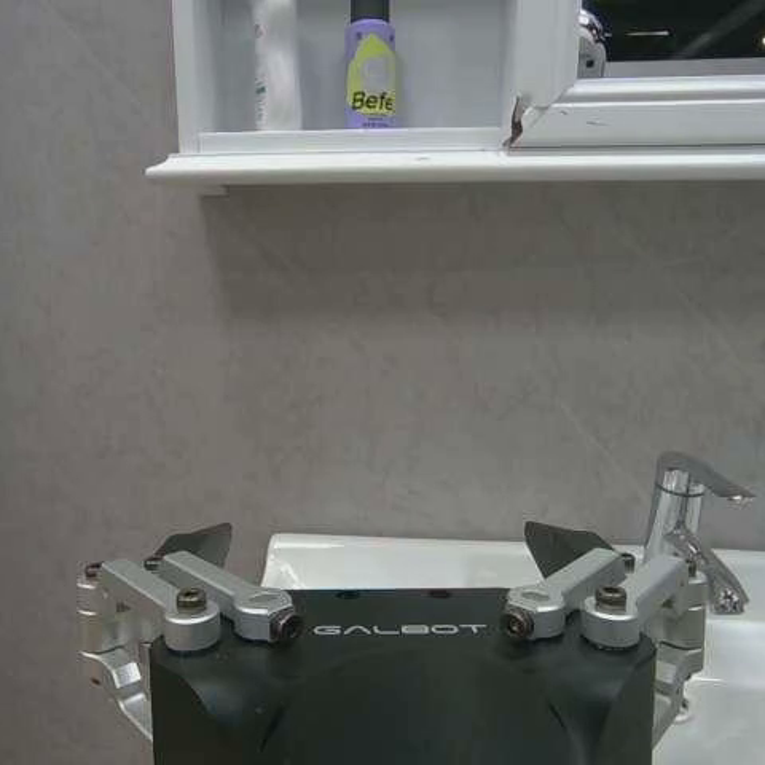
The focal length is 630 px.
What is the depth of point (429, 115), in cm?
59.9
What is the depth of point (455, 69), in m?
0.588
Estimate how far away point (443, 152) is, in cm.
50.0
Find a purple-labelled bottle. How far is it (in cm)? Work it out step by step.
Position in the image: (373, 67)
Opposite edges: (346, 64), (396, 65)
Apparent size = √((396 − 346)² + (65 − 64)²) = 50 px
Physical size ≈ 4.4 cm
Depth = focal length × physical size ÷ apparent size = 630 × 4.4 ÷ 50 = 55.4 cm
